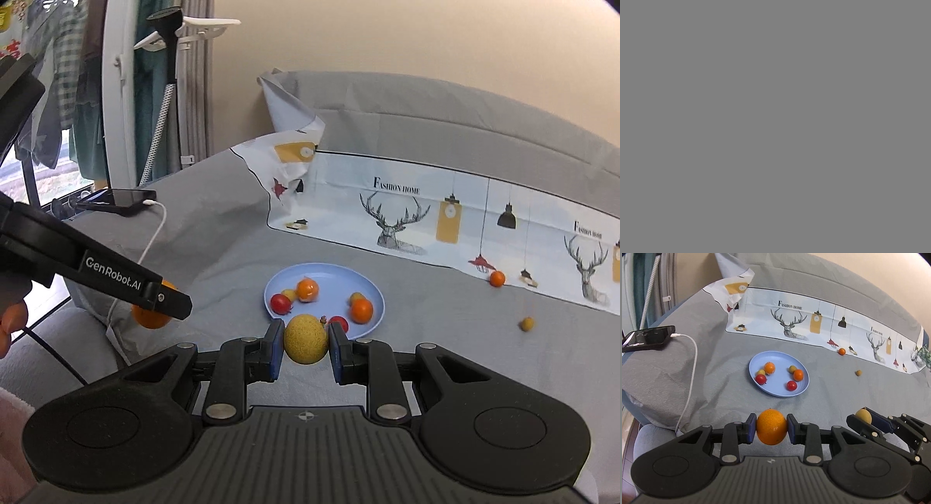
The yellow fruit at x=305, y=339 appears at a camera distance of 12.2 cm.
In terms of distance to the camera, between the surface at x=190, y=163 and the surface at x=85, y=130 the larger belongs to the surface at x=85, y=130.
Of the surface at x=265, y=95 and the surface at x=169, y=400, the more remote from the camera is the surface at x=265, y=95.
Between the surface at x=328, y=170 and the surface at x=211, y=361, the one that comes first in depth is the surface at x=211, y=361.
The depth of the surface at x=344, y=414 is 5.7 cm.
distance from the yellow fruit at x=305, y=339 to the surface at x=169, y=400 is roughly 7.2 cm
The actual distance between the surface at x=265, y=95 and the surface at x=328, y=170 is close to 30.9 cm.
